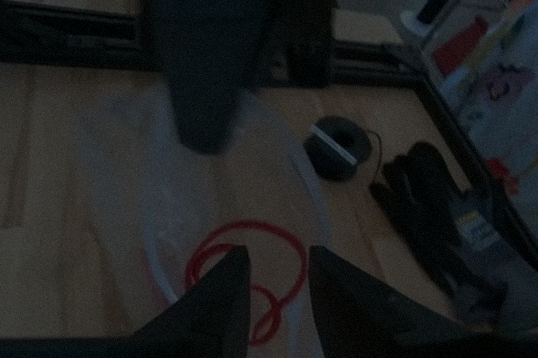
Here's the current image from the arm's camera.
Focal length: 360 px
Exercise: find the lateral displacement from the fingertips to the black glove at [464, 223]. right: 8.8 inches
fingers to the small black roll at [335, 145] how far around 11.5 inches
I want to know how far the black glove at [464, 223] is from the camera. around 15.3 inches
